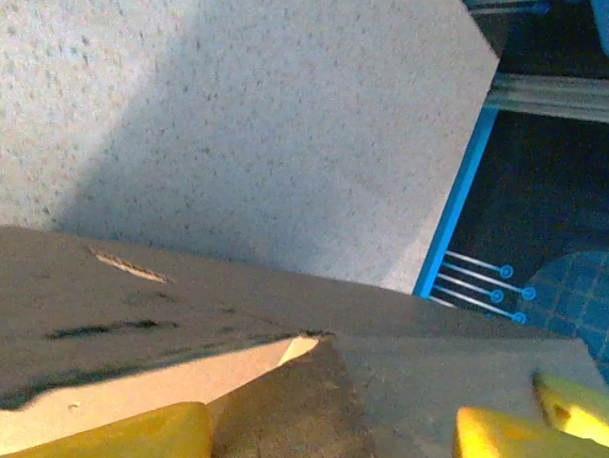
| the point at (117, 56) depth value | 12 inches |
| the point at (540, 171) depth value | 26 inches |
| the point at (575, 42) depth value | 22 inches |
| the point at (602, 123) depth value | 25 inches |
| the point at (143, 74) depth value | 13 inches |
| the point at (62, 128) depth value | 12 inches |
